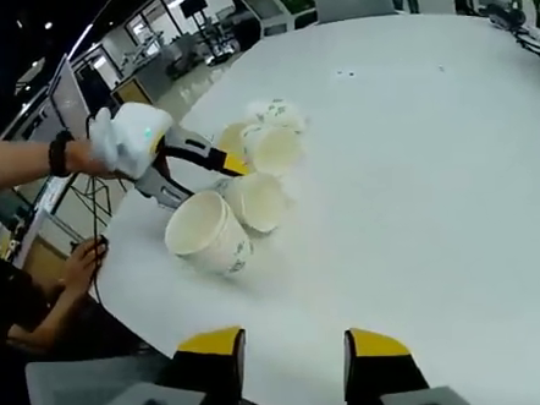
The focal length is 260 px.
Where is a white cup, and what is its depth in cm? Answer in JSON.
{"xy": [191, 235], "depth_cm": 25.2}
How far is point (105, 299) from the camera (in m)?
0.359
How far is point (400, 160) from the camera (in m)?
0.318
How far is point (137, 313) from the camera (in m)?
0.313
